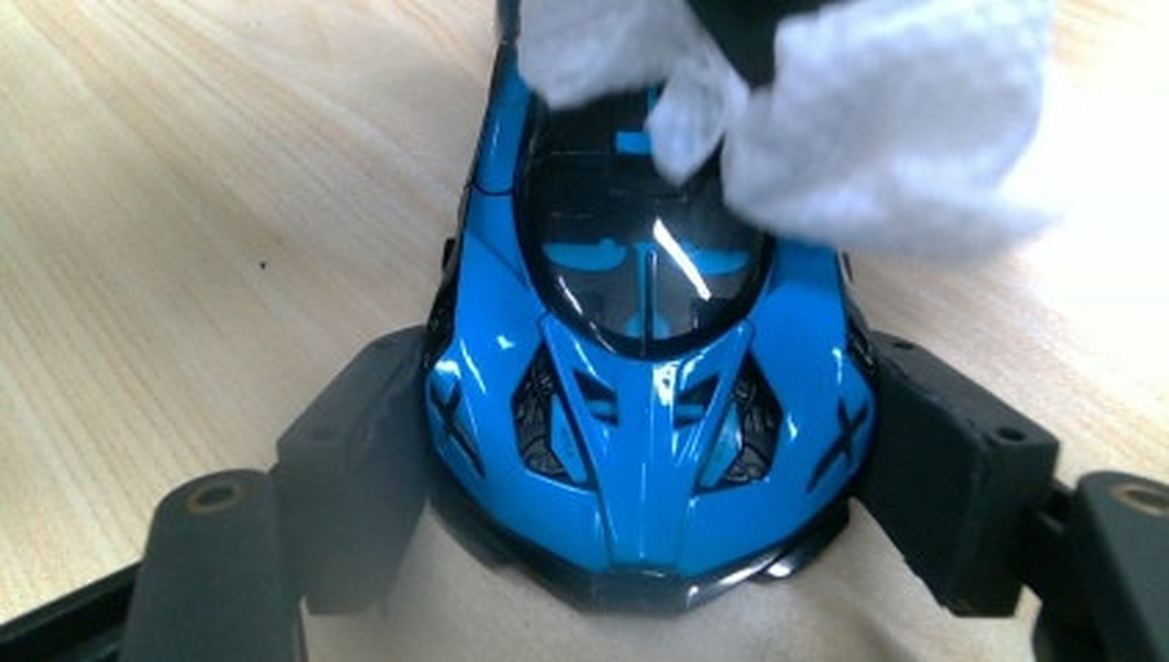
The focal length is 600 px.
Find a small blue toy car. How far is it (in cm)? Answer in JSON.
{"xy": [652, 409], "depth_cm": 7.7}
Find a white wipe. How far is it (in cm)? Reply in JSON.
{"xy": [875, 144], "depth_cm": 8.0}
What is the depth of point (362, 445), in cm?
6.3
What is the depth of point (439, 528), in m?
0.098
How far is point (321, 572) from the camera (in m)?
0.064
